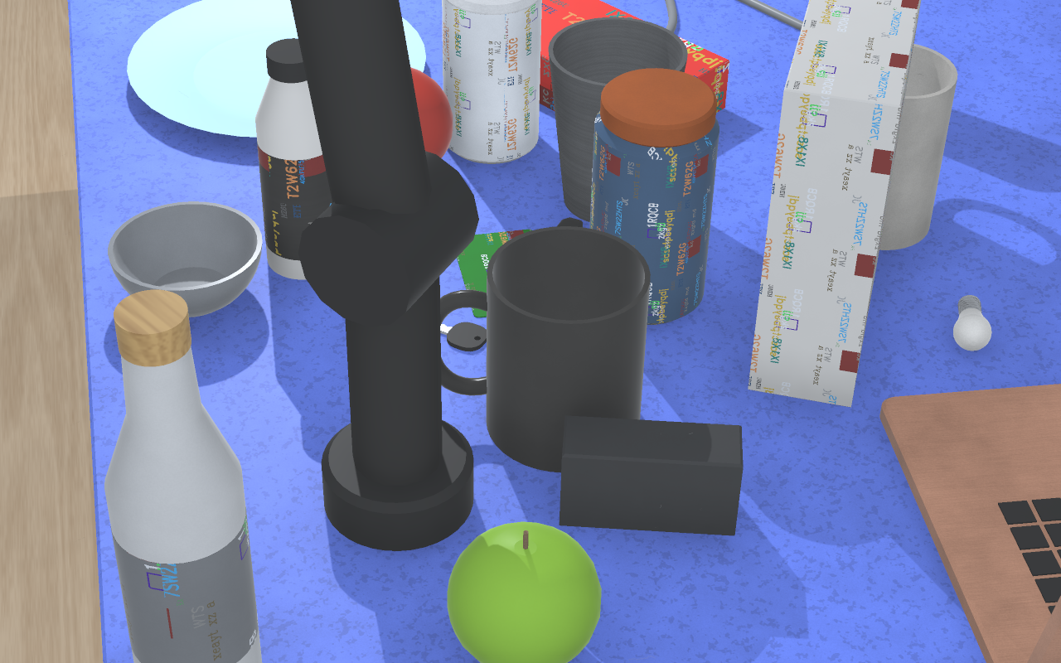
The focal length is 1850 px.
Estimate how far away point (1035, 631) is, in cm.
92.6
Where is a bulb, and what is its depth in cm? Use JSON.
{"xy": [971, 325], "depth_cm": 110.6}
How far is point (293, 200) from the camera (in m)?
1.126
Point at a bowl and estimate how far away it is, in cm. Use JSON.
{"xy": [188, 253], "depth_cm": 116.6}
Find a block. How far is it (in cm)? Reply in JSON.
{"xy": [651, 475], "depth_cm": 96.7}
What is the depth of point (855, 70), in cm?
97.7
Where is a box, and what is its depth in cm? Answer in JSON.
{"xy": [830, 195], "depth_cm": 99.2}
